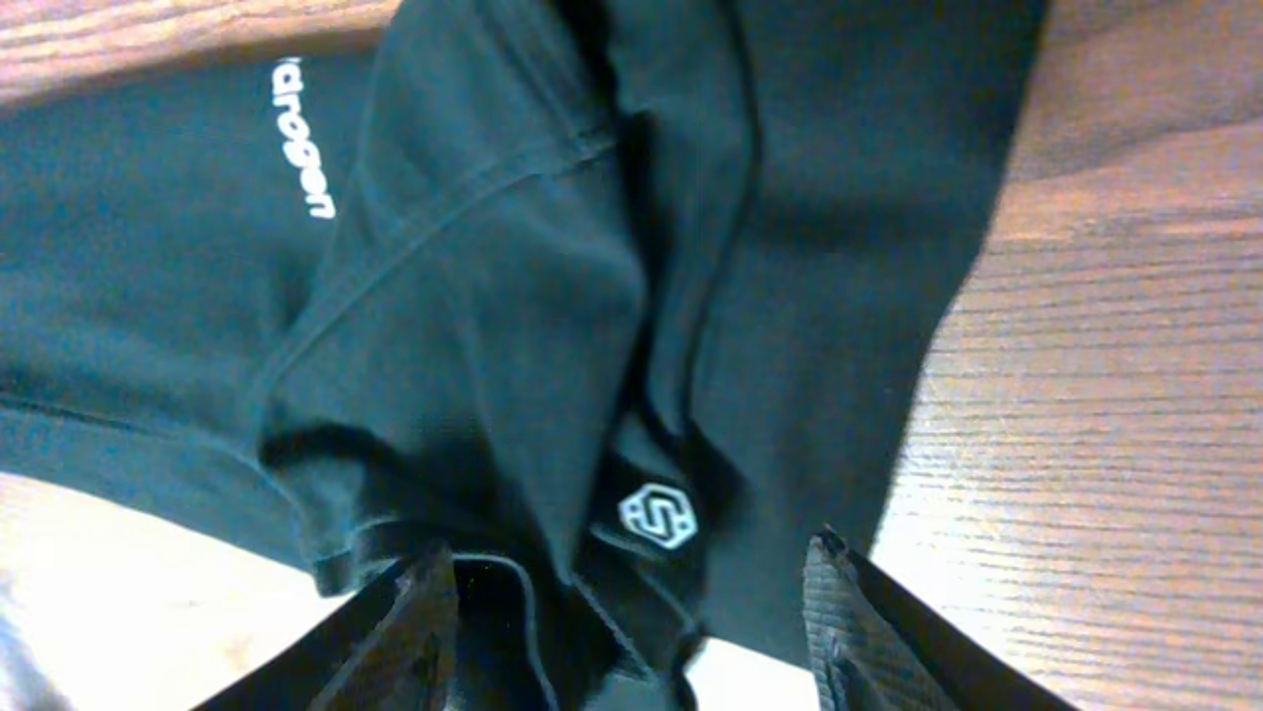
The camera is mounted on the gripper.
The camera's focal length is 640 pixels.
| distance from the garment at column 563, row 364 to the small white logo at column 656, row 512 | 5.4 centimeters |
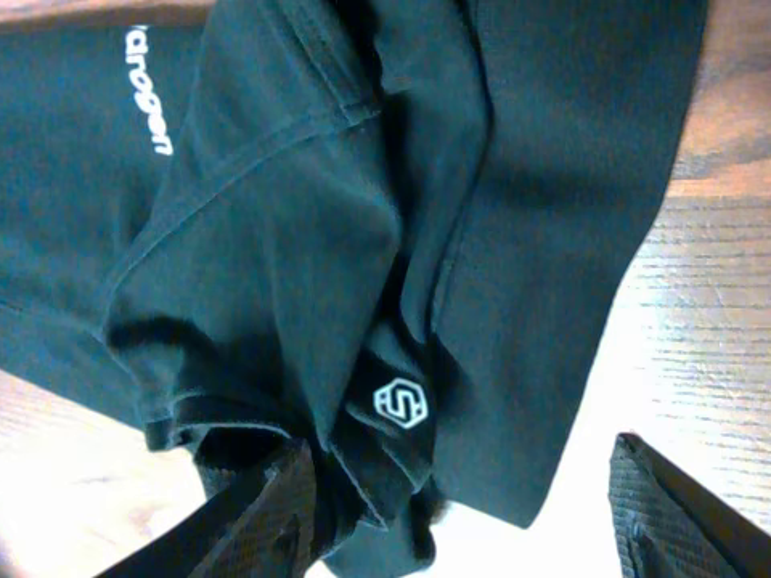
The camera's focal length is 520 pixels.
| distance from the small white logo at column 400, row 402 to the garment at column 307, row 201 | 7.9 centimeters |
